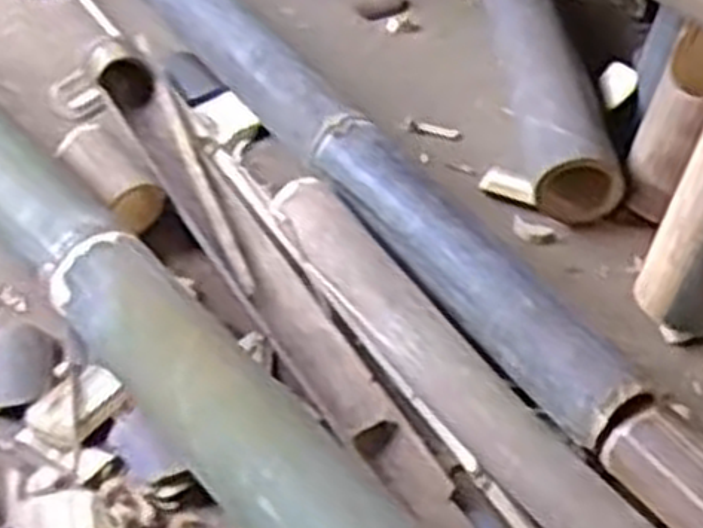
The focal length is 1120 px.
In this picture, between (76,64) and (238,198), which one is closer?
(238,198)

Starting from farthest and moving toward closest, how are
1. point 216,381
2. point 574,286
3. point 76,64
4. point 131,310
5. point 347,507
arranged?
1. point 76,64
2. point 574,286
3. point 131,310
4. point 216,381
5. point 347,507

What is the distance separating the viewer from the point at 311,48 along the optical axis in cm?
106.8

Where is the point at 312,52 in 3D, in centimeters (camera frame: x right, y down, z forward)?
(-3.3, -19.7, 106.2)

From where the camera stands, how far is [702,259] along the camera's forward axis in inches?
29.55

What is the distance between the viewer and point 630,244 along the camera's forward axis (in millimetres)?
881

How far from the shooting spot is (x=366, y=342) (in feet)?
2.545

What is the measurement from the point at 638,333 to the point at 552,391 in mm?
137

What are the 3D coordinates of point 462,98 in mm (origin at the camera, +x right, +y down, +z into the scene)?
(101, -149, 1007)

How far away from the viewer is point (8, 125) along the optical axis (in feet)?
3.071

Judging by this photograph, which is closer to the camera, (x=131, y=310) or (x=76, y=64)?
(x=131, y=310)

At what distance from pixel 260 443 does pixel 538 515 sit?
0.174 meters

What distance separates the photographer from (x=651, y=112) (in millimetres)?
852

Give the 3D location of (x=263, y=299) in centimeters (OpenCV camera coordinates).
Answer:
(-5.8, 2.4, 83.1)

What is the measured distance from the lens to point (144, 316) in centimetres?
75.7

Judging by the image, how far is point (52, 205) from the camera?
32.64 inches

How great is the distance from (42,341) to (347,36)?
1.368 feet

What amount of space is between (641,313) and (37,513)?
42.5cm

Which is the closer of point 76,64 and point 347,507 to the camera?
point 347,507

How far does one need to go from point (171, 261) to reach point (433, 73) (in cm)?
31.0

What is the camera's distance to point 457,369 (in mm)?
730

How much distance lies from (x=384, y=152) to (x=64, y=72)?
331 millimetres

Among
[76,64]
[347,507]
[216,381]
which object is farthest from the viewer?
[76,64]
